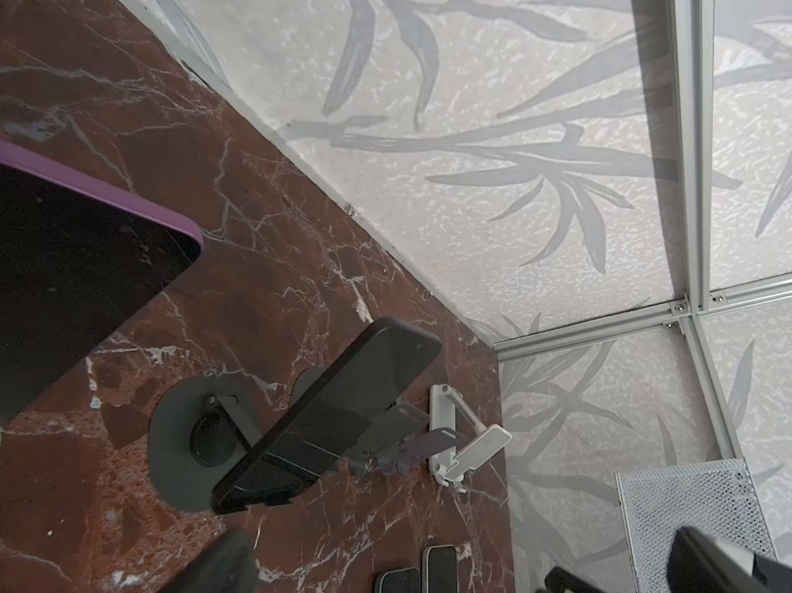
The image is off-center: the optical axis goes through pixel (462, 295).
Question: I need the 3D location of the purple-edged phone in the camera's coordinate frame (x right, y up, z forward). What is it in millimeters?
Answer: (-137, 11, 134)

